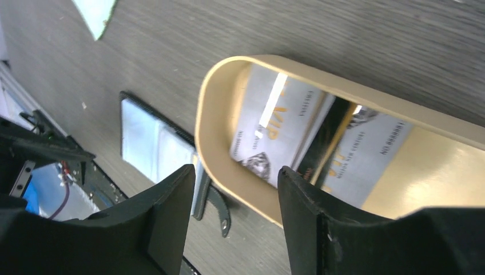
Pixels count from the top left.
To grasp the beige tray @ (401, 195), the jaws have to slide right.
